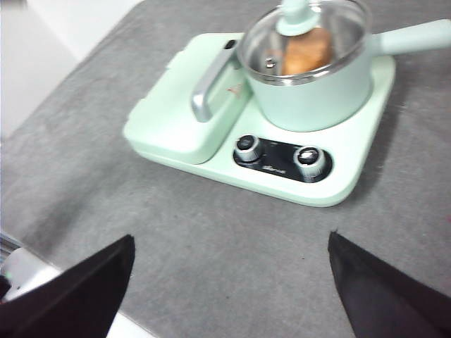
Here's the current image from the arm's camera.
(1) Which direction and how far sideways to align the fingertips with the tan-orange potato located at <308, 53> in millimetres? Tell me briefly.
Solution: I'd say 89mm to the right.
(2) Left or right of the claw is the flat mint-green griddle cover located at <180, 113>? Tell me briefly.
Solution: Going by the photo, left.
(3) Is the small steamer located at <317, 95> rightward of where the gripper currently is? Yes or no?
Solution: Yes
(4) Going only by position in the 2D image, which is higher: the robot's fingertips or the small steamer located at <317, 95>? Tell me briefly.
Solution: The small steamer located at <317, 95> is higher in the 2D image.
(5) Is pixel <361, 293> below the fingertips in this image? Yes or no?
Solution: Yes.
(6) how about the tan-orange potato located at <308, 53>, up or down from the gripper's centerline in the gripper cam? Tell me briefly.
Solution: The gripper should go up.
